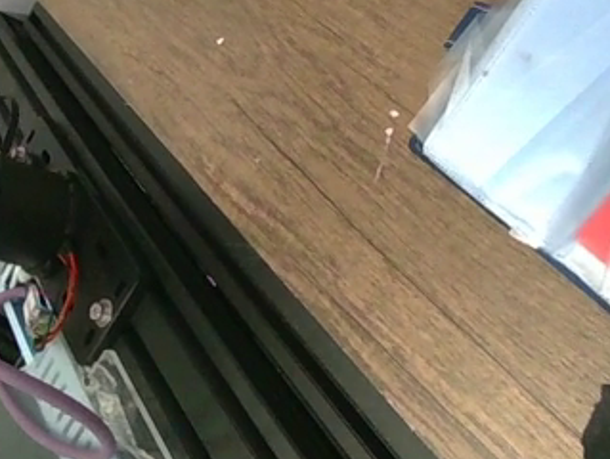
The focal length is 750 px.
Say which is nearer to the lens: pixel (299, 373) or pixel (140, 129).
Pixel (299, 373).
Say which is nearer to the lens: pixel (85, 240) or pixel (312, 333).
Pixel (312, 333).
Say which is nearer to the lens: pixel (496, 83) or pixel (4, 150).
Pixel (496, 83).
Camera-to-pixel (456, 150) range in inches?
11.2 in.
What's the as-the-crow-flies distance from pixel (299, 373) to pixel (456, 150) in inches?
4.7 in.
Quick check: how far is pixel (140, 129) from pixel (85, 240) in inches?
3.0 in.
